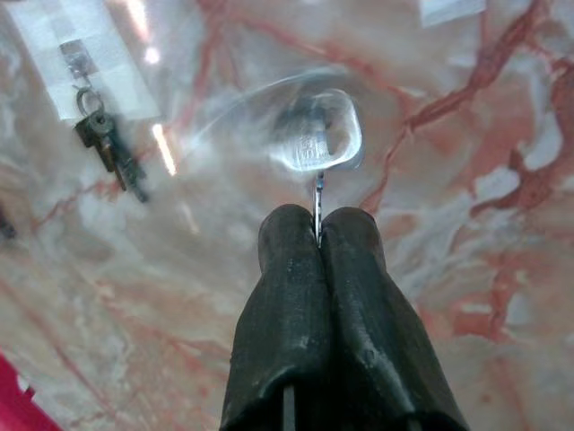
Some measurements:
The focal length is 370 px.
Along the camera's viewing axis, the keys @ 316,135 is 0.269 metres out.
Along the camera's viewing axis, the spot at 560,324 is 0.297 metres out.
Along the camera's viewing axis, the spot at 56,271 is 0.429 metres out.
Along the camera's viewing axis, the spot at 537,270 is 0.278 metres out.
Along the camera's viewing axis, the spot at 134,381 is 0.512 metres out.
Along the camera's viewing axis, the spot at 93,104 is 0.300 metres out.
